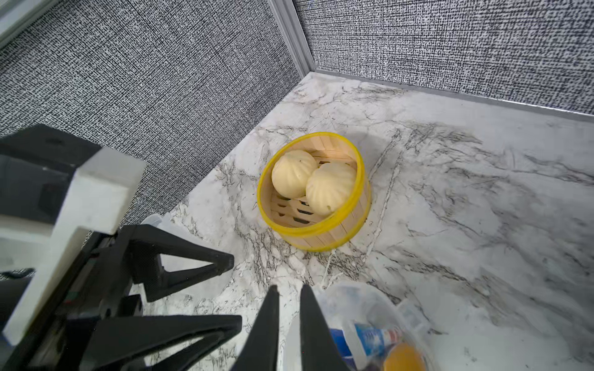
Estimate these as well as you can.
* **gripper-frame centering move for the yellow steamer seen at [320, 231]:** 1.4 inches right, then 3.0 inches down
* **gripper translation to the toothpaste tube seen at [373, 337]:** 1.9 inches right, then 1.7 inches down, then 0.3 inches forward
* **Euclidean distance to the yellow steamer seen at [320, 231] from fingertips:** 6.4 inches
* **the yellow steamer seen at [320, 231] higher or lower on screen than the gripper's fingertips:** higher
